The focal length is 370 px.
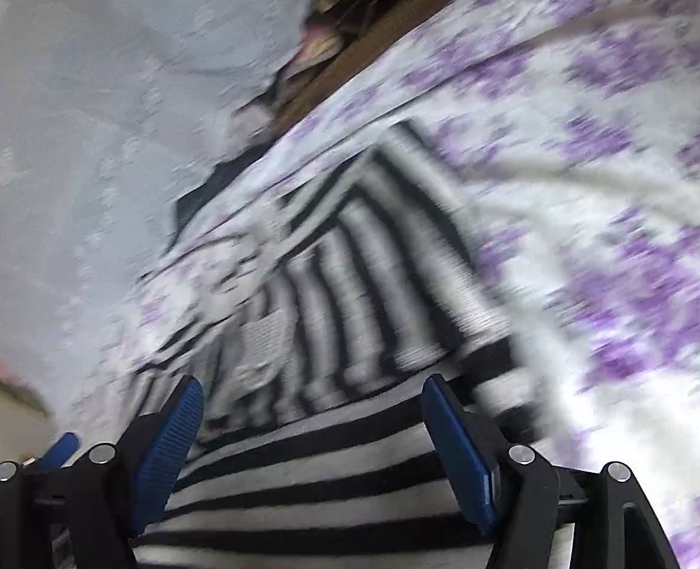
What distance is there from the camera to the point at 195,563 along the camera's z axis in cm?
16.8

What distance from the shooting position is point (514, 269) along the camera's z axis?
149 millimetres

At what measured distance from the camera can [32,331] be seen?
2.423 feet

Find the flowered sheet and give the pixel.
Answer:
(640, 237)

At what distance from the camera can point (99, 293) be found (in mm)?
736

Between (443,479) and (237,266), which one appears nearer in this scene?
(443,479)

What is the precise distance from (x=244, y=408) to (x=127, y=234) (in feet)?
1.99

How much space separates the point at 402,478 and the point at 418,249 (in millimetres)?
104

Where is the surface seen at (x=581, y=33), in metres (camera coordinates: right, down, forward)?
(0.155, -0.159, 0.160)

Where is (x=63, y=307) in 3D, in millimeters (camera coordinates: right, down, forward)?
(-730, 60, 730)

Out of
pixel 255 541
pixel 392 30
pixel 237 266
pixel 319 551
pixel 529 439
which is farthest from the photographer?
pixel 392 30

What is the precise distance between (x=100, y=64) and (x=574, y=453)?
71.2 cm

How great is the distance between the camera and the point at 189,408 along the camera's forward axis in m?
0.10

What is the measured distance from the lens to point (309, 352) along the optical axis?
0.21 meters

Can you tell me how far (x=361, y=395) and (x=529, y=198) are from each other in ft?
0.41

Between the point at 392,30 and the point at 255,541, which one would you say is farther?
the point at 392,30

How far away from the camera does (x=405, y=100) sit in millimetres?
252

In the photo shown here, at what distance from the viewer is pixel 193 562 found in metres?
0.17
